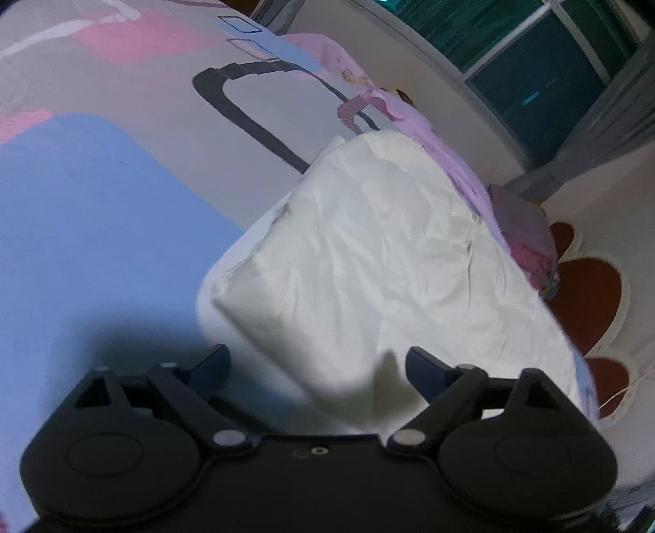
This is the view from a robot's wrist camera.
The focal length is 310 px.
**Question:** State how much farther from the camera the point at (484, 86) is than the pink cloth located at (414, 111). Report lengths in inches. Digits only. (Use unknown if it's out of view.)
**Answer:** 25.0

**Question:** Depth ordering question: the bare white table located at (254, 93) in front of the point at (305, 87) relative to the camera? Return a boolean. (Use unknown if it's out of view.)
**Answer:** unknown

